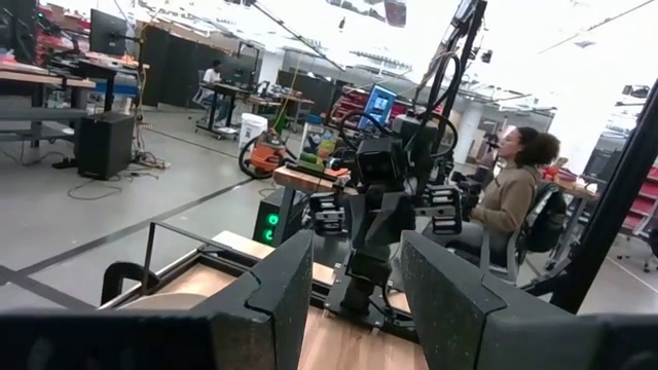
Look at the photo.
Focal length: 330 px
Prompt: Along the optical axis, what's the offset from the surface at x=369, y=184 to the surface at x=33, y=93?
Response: approximately 255cm

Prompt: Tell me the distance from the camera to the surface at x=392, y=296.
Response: approximately 81cm

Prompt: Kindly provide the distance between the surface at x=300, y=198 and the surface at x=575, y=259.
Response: approximately 164cm

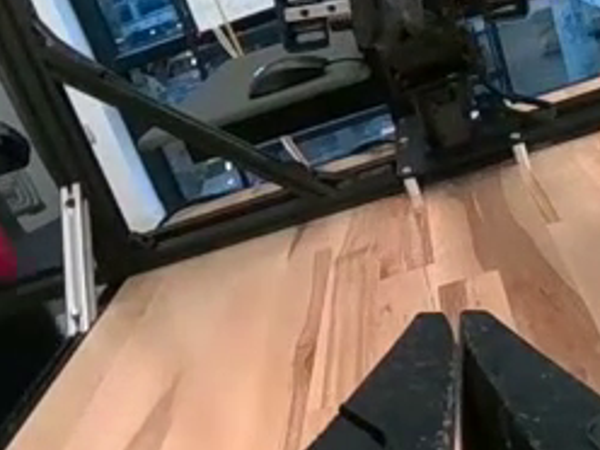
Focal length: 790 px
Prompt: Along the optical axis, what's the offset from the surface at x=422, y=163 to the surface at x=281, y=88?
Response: approximately 38cm

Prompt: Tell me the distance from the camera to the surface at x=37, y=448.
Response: approximately 55cm

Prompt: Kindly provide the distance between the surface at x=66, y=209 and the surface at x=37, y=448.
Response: approximately 31cm

